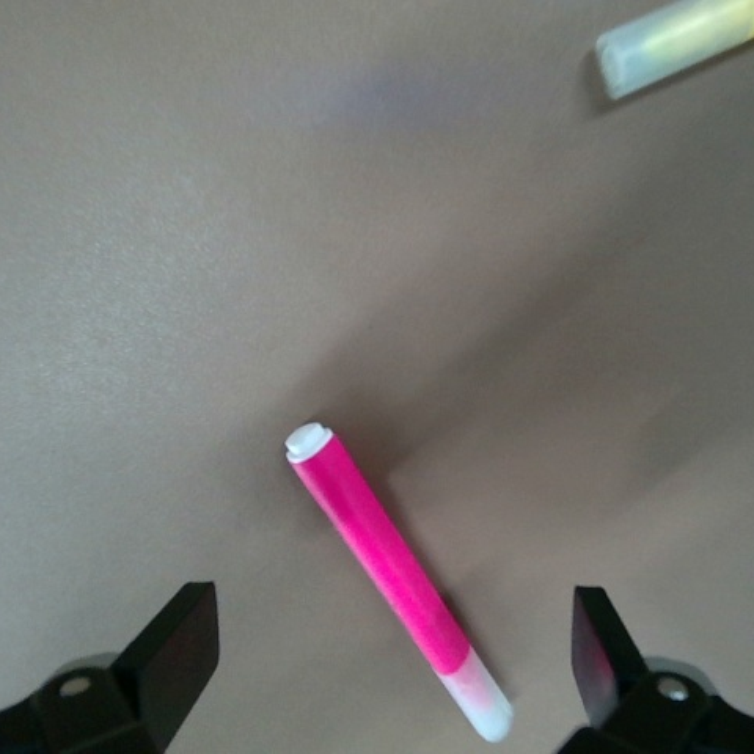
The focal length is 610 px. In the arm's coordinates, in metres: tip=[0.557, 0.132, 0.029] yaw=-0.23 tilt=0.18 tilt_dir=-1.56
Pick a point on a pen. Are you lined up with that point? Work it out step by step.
Pen: at (382, 558)
Where the gripper would land: (402, 539)
Error right in the picture ~ -0.006 m
Error up in the picture ~ -0.005 m
Picture right, in the arm's axes = (cos(yaw), sin(yaw)) = (cos(-0.23), sin(-0.23)) = (0.974, -0.228)
Picture up, in the arm's axes = (-sin(yaw), cos(yaw)) = (0.228, 0.974)
Move = error right * picture right + error up * picture up = -0.006 * (0.974, -0.228) + (-0.005) * (0.228, 0.974) = (-0.007, -0.004) m
Goal = tip + move = (0.557, 0.132) + (-0.007, -0.004) = (0.550, 0.128) m
Length of the move = sqrt((-0.007)**2 + (-0.004)**2) = 0.008 m
Lined up (within 0.02 m)? 0.008 < 0.02, so yes
